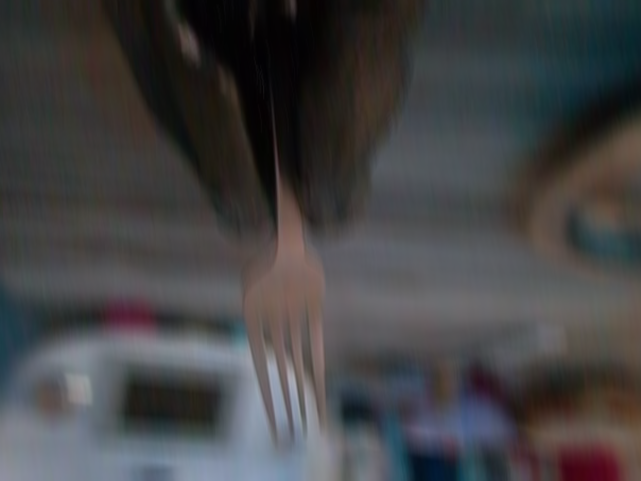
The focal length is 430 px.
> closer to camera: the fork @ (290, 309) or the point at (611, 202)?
The fork @ (290, 309)
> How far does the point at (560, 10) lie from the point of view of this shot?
12.5 centimetres
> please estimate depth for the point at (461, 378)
50.2 centimetres
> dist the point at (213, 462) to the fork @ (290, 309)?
33.3 centimetres
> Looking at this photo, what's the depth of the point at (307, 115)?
6.1 centimetres
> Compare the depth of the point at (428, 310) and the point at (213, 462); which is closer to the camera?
The point at (428, 310)
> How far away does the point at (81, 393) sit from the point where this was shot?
35.7 centimetres
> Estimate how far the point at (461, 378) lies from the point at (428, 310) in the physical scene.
22.5 centimetres
